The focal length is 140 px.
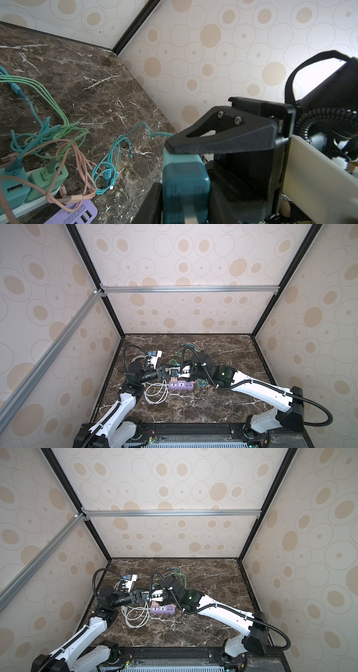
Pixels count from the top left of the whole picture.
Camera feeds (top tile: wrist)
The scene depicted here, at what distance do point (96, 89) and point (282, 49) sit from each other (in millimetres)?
807

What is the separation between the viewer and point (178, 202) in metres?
0.08

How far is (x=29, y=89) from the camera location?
13.54 inches

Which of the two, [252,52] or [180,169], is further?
[252,52]

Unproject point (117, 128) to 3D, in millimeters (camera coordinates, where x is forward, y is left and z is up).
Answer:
(474, 198, -50)

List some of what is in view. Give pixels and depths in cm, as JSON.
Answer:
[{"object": "white strip", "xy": [31, 207], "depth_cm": 22.5}]

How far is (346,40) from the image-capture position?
57.5 cm

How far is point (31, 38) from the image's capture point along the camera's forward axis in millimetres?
430

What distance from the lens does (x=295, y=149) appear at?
0.377ft

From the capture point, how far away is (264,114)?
0.420 feet

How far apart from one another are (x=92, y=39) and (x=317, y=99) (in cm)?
82.8

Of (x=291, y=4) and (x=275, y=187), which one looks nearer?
(x=275, y=187)

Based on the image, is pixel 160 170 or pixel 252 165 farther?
pixel 160 170

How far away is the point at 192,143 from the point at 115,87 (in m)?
0.58

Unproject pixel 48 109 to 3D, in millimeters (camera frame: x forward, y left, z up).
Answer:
(349, 308, 7)

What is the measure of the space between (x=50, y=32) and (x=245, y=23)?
804mm

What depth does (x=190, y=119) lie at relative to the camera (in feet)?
2.73

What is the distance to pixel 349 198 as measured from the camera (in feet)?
0.25
